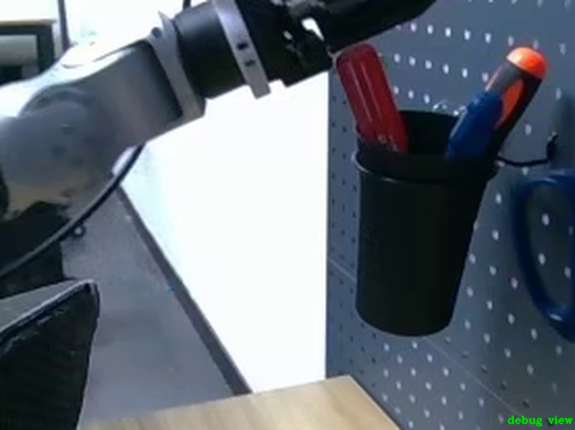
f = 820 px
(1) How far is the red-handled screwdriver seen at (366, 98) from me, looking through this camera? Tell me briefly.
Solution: Roughly 42.5 centimeters.
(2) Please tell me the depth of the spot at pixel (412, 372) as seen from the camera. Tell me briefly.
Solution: Depth: 67.5 centimeters.
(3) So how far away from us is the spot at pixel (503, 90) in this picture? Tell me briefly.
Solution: About 42.1 centimeters from the camera.
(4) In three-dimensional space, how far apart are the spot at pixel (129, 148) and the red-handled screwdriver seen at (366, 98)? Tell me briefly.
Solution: The distance is about 12.3 centimeters.
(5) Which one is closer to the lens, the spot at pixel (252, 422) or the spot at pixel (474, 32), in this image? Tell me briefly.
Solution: I'd say the spot at pixel (474, 32).
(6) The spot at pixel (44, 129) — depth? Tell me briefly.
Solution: 37.7 centimeters or so.
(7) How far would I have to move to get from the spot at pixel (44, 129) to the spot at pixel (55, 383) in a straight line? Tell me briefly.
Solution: Just about 30.9 centimeters.
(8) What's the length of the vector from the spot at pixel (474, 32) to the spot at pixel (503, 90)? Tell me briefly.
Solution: It's about 10.2 centimeters.
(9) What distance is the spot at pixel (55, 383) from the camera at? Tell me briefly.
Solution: The depth is 8.6 centimeters.
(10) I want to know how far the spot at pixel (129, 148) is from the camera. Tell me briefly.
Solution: Around 40.2 centimeters.
